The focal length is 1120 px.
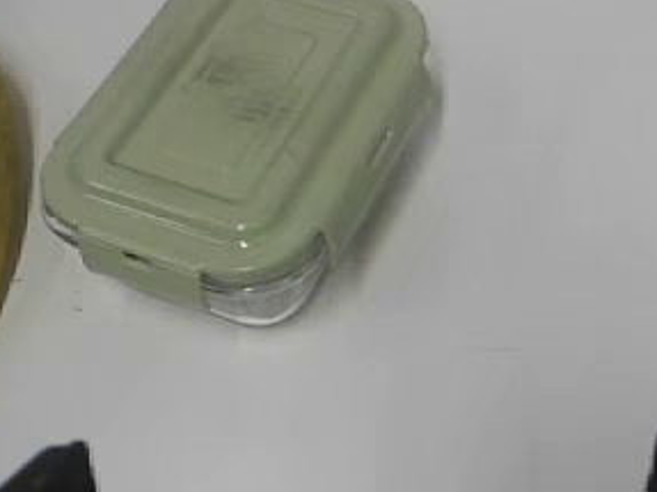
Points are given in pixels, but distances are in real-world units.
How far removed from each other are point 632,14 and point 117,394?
0.27 m

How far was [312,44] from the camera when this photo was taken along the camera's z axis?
0.41 metres

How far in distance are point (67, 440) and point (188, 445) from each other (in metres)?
0.04

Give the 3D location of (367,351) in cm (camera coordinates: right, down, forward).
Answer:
(1.4, 3.7, 39.5)

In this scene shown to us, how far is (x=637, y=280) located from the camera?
0.40 metres

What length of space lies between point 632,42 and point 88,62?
9.20 inches

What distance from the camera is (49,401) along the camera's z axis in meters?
0.40

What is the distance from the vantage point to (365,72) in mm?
398

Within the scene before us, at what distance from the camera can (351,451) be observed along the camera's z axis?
1.223ft

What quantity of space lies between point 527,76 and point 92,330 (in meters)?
0.20

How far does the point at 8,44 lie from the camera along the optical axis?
1.663 ft

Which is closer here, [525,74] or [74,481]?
[74,481]

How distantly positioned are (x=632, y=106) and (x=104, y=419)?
24.0cm

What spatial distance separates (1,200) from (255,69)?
107 mm

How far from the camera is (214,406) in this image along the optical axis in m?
0.39

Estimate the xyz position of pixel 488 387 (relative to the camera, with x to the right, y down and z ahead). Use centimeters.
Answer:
(5.5, 4.9, 38.2)

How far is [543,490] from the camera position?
0.36 metres

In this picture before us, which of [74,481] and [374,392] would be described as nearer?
[74,481]

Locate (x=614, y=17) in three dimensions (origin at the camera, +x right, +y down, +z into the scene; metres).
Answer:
(0.123, -0.099, 0.483)

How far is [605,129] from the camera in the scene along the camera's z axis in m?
0.45
